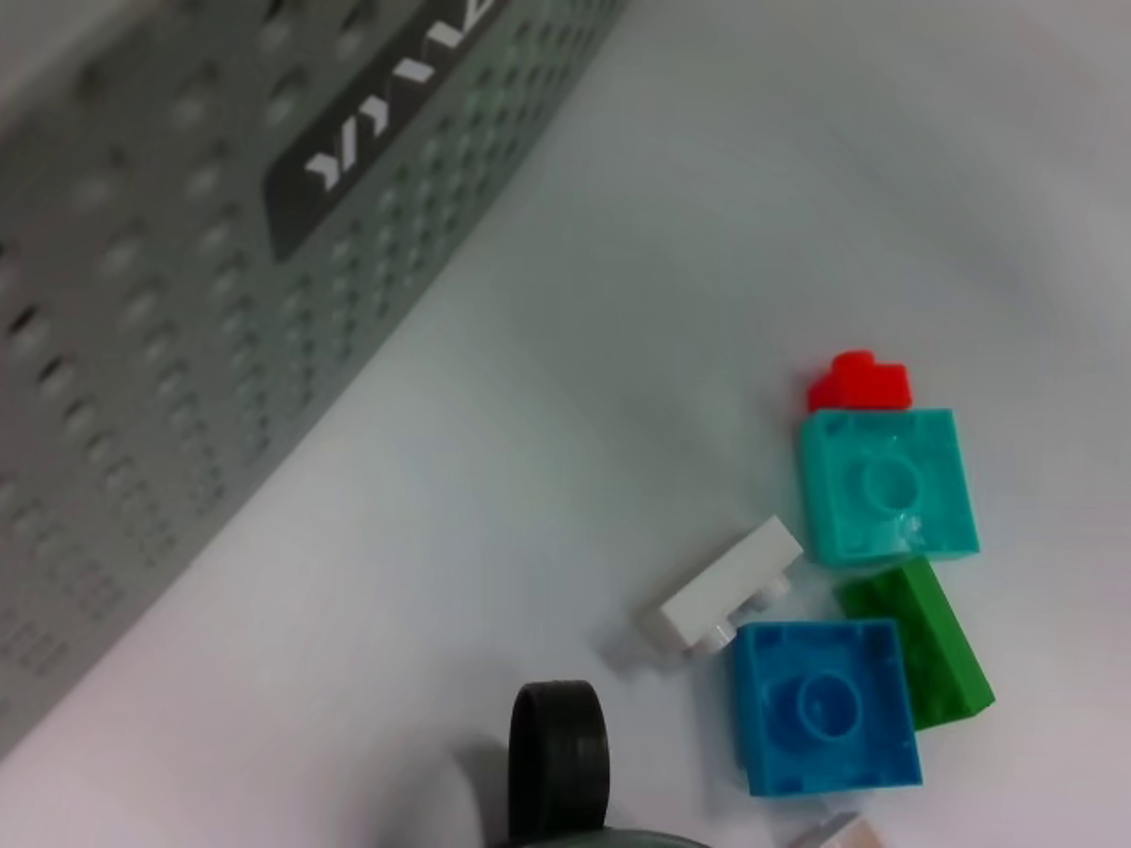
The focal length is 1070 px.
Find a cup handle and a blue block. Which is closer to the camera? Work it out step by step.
Cup handle: pixel (562, 762), depth ≈ 16.1 cm
Blue block: pixel (826, 705), depth ≈ 20.9 cm
Compare the depths: 16.1 < 20.9
Closer to the camera: cup handle
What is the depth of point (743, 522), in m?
0.22
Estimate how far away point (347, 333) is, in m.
0.17
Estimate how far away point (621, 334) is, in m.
0.23
